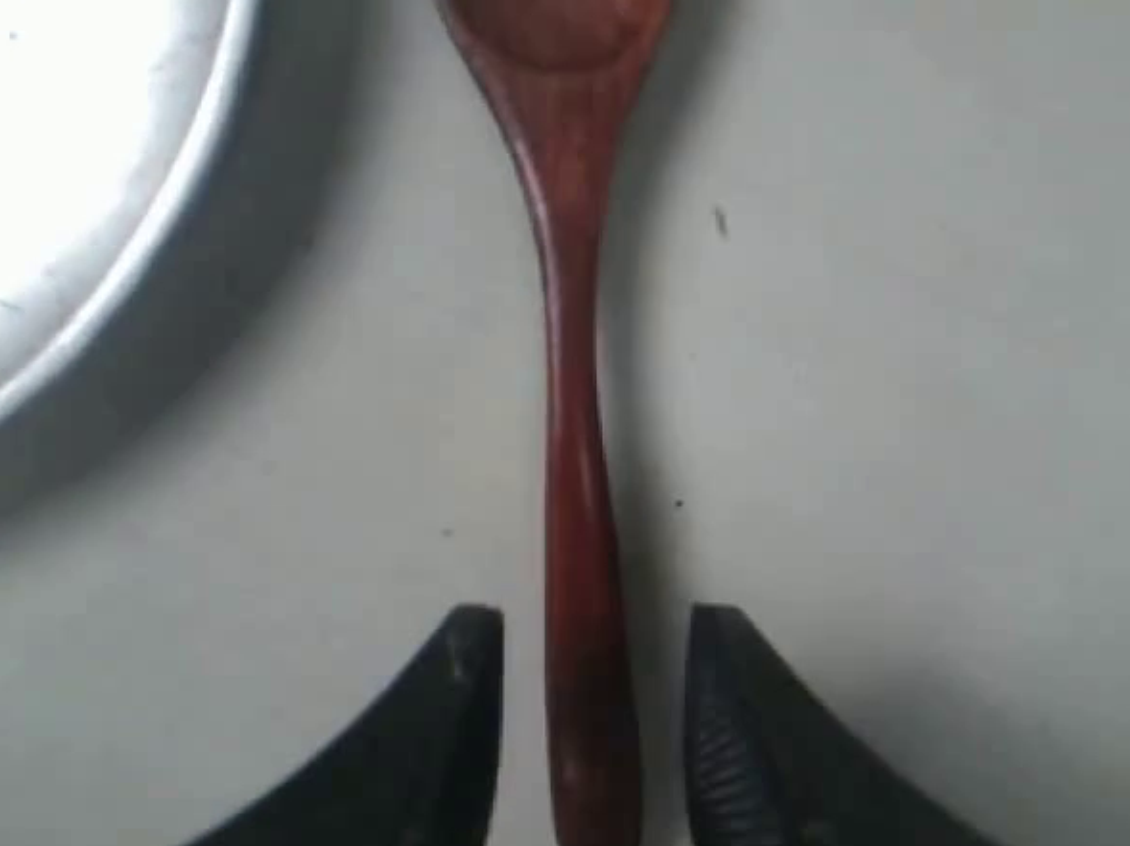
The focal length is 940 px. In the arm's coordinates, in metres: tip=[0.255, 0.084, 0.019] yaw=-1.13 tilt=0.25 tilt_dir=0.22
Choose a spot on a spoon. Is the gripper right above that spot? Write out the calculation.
Spoon: at (559, 66)
Spot straight below the gripper: (589, 609)
Error right in the image ≈ -0.006 m
Error up in the image ≈ 0.081 m
Image right, in the arm's axes = (cos(yaw), sin(yaw)) = (cos(-1.13), sin(-1.13)) = (0.427, -0.904)
Image up, in the arm's axes = (-sin(yaw), cos(yaw)) = (0.904, 0.427)
Move = error right × image right + error up × image up = -0.006 × (0.427, -0.904) + 0.081 × (0.904, 0.427) = (0.071, 0.040) m
New position = tip + move = (0.255, 0.084) + (0.071, 0.040) = (0.326, 0.124) m
Length of the move = √(0.071² + 0.040²) = 0.081 m
Lined up (within 0.02 m)? 0.081 ≥ 0.02, so no
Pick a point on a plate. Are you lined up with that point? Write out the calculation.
Plate: at (116, 94)
Spot straight below the gripper: (589, 609)
Error right in the image ≈ -0.069 m
Error up in the image ≈ 0.074 m
Image right, in the arm's axes = (cos(yaw), sin(yaw)) = (cos(-1.13), sin(-1.13)) = (0.427, -0.904)
Image up, in the arm's axes = (-sin(yaw), cos(yaw)) = (0.904, 0.427)
Move = error right × image right + error up × image up = -0.069 × (0.427, -0.904) + 0.074 × (0.904, 0.427) = (0.037, 0.094) m
New position = tip + move = (0.255, 0.084) + (0.037, 0.094) = (0.292, 0.178) m
Length of the move = √(0.037² + 0.094²) = 0.101 m
Lined up (within 0.02 m)? 0.101 ≥ 0.02, so no
